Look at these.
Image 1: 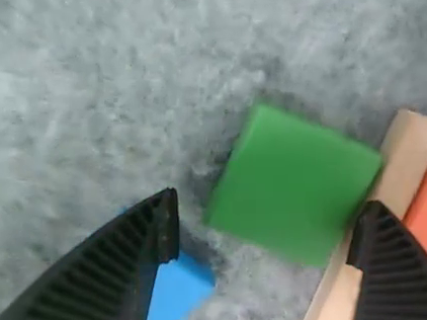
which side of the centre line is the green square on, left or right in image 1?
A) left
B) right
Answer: B) right
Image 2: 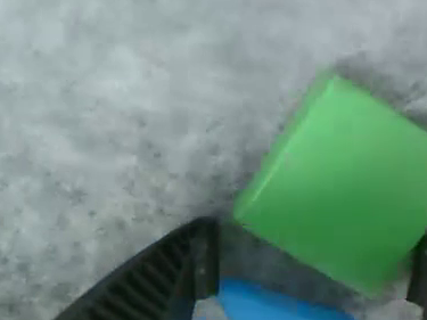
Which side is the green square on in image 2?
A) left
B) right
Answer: B) right
